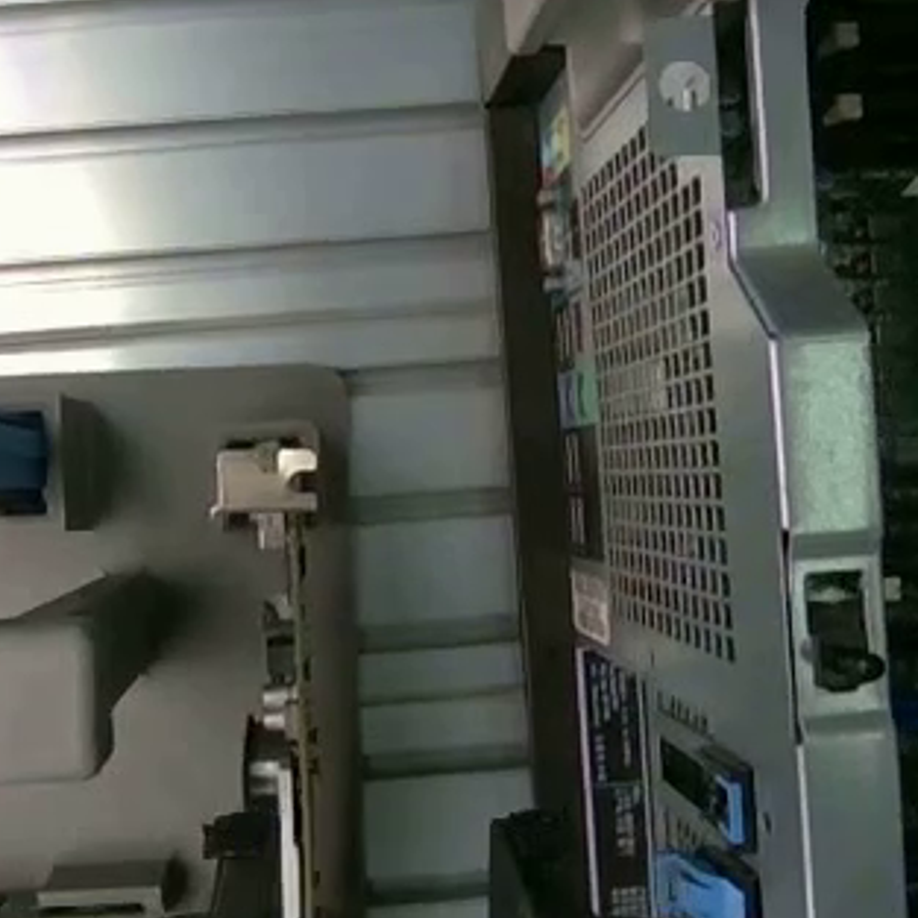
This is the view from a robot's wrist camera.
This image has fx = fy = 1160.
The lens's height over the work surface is 35.5 cm.
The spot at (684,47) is 15.2 cm above the work surface.
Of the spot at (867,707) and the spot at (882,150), the spot at (882,150) is lower.
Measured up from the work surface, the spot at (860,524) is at 16.6 cm.
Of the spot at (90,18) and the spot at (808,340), the spot at (808,340) is higher.
